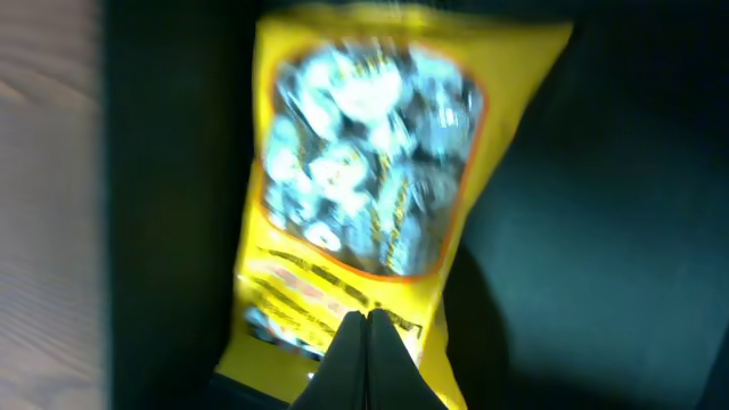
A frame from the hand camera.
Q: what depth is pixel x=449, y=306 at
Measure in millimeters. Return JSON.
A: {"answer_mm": 160}
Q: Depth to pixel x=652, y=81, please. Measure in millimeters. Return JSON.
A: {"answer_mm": 123}
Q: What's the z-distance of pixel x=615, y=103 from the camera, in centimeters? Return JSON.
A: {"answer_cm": 12.8}
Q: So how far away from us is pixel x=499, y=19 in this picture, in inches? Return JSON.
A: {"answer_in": 5.2}
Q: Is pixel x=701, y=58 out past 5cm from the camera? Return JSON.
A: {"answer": true}
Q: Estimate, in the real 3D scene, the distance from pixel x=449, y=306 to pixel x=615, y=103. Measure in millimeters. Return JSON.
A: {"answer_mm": 100}
